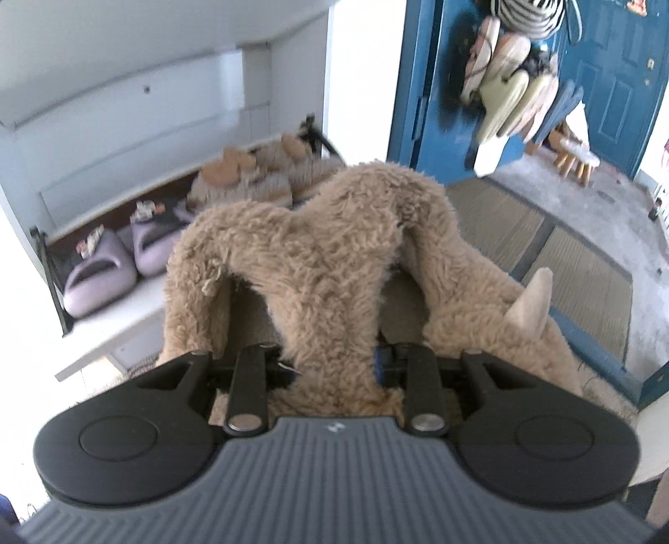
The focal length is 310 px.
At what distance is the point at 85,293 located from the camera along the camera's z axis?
238mm

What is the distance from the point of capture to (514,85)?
1.693 feet

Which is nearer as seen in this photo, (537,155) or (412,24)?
(412,24)

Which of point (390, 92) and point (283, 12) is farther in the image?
point (390, 92)

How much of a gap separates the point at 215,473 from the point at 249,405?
0.024 m

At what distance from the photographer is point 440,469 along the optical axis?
4.7cm

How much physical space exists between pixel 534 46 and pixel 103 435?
1034mm

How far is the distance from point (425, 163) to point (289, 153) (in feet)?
1.701

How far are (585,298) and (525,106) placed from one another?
0.566m

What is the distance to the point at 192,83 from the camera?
15.98 inches

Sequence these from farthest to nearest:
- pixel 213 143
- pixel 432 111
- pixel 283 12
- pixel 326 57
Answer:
1. pixel 432 111
2. pixel 213 143
3. pixel 326 57
4. pixel 283 12

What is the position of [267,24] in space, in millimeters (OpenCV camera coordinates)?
(-94, -334, 326)

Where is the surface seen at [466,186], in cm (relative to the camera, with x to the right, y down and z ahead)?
(47.4, -29.6, 103.8)

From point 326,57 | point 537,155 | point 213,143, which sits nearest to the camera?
point 326,57

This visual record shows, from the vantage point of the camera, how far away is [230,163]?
1.215ft

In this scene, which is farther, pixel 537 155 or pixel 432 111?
pixel 537 155

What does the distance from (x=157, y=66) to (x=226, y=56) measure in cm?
12.3

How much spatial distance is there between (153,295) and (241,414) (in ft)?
0.886

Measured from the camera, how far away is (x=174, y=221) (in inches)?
12.45

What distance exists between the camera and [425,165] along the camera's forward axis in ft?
2.659

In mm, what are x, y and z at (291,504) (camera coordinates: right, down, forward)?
(-7, 40, 41)

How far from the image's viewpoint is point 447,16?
1.623 ft

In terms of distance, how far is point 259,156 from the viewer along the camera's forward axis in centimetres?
41.3
